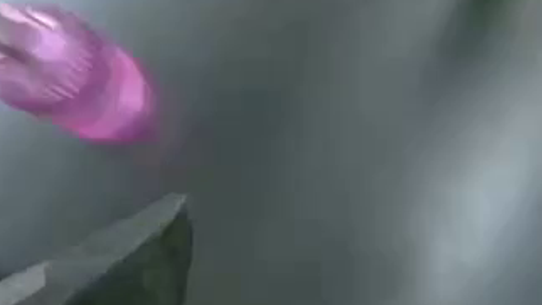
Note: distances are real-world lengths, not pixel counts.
Question: Checking: how far is point 122,174 from point 349,199?
Answer: Approx. 15.2 cm.

Question: distance from camera to point 451,191?
Answer: Approx. 34.1 cm.

Question: Measure how far point 15,208 and point 369,260 are from each other.
Answer: Approx. 23.8 cm.

Question: Determine whether point 536,160 is positioned farther from the camera than point 15,208. Reply YES or NO.
Answer: NO.

